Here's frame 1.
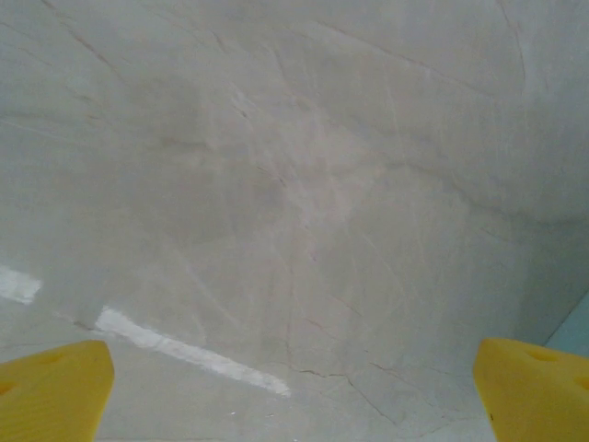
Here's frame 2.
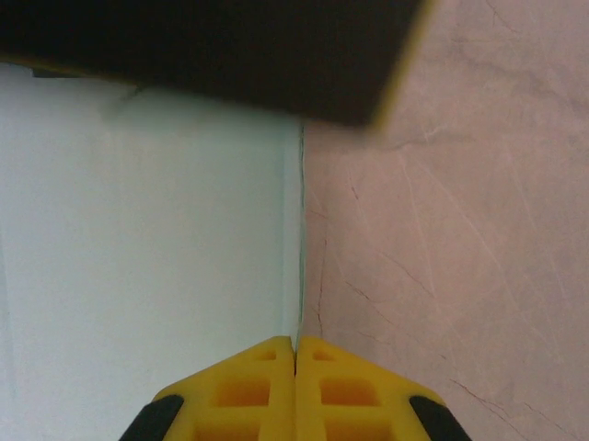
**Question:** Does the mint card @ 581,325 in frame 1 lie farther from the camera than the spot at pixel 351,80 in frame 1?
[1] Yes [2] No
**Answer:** 1

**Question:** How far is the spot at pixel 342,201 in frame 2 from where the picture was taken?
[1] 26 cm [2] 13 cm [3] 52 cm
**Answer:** 2

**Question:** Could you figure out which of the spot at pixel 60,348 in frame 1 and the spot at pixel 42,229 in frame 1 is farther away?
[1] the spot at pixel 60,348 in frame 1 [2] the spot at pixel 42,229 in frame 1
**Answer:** 2

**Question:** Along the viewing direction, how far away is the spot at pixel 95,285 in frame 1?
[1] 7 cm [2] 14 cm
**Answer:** 2

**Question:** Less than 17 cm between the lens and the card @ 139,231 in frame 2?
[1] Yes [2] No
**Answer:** 1

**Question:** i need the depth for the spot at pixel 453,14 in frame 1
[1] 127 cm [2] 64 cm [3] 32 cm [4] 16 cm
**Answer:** 4

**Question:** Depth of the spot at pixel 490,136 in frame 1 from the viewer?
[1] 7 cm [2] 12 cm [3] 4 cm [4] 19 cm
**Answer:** 4

